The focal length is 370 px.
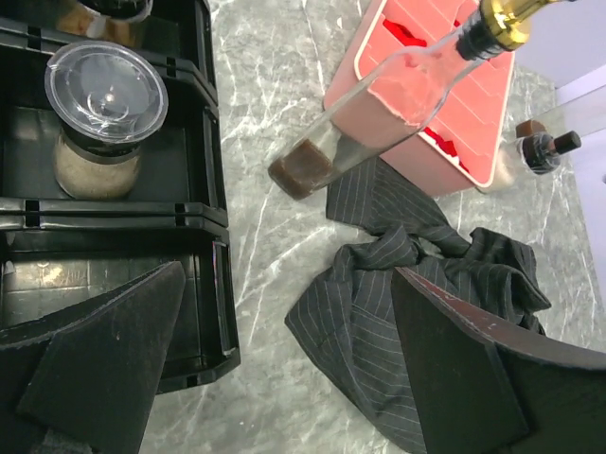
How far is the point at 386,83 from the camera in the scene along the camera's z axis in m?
0.256

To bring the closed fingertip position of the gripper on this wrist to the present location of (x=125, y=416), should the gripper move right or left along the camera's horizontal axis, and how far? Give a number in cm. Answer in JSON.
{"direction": "left", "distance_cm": 4.3}

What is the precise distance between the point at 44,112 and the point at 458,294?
452 millimetres

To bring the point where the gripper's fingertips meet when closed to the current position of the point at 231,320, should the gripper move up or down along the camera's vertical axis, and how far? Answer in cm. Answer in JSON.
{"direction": "down", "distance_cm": 6.0}

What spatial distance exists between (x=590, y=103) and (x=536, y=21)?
192 millimetres

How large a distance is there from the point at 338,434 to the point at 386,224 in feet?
0.792

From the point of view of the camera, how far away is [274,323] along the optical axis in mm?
373

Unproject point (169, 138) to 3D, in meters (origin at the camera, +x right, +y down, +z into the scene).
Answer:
(-0.128, -0.088, 0.357)

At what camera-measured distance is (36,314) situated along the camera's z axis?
27.6cm

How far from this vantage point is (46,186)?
0.297m

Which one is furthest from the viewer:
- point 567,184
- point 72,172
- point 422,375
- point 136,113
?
point 567,184

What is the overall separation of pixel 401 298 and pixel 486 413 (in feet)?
0.203

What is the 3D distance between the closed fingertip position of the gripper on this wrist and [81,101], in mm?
152

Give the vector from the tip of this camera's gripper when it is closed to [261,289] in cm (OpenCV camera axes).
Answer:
(-3.4, 4.3, 22.5)

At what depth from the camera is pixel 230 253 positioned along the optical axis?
0.335 metres

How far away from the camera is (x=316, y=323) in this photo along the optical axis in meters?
0.363

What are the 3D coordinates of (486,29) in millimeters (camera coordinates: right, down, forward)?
(103, -112, 205)

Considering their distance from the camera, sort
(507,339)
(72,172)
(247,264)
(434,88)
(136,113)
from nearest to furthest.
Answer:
(507,339), (136,113), (434,88), (72,172), (247,264)

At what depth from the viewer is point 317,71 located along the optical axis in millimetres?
478

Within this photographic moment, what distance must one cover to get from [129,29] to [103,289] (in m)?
0.206

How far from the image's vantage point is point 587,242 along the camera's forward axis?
74.4 centimetres

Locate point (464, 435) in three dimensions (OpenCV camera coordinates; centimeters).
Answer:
(3.7, 4.7, 8.3)

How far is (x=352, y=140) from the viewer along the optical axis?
0.983 ft

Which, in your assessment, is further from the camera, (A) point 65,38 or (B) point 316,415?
(B) point 316,415

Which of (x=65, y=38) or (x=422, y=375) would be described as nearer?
(x=422, y=375)

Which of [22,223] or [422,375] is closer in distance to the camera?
[422,375]

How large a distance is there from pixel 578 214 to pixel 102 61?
872 millimetres
